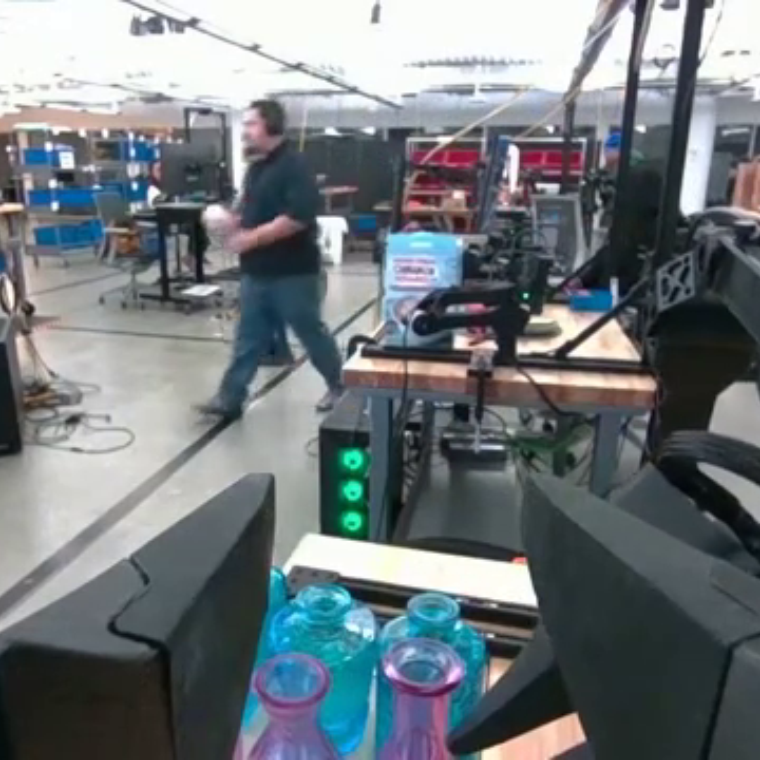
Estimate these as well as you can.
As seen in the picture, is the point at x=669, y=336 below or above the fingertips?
above
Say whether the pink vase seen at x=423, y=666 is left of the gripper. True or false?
false
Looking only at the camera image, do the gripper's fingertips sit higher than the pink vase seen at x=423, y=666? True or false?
true
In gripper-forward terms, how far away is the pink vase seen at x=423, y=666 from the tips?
roughly 6 in
